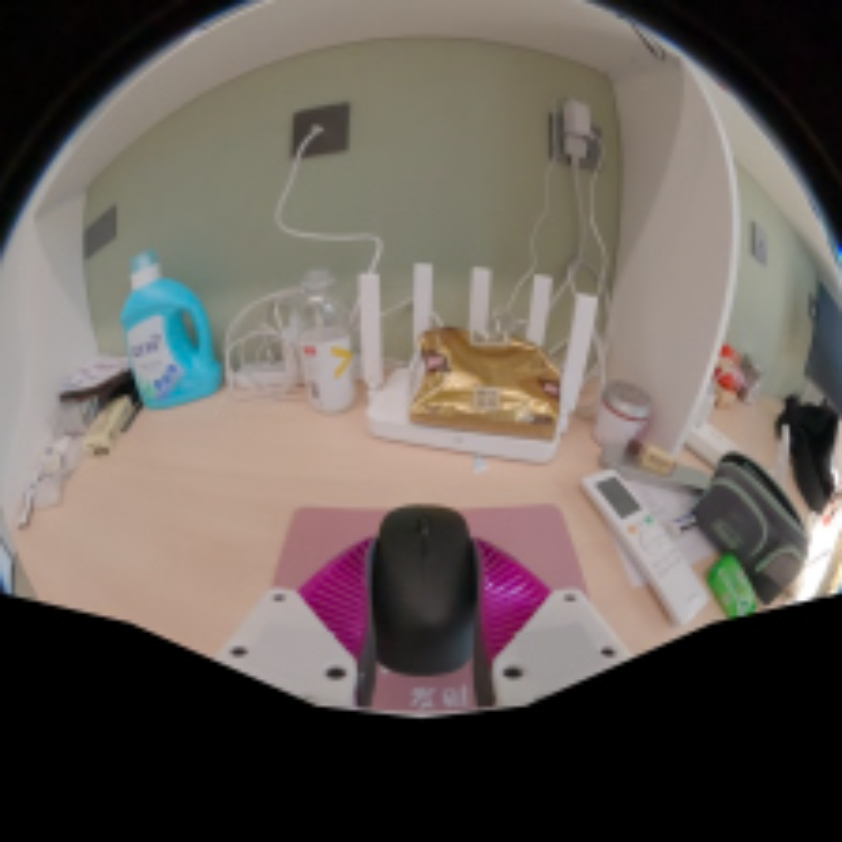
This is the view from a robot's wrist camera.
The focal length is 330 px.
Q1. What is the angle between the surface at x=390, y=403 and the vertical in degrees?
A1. 88 degrees.

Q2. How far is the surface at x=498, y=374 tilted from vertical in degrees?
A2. 24 degrees.

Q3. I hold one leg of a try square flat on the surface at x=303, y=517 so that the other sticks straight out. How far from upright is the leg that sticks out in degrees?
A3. 0 degrees.

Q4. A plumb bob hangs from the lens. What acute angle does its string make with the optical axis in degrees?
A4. 54 degrees.

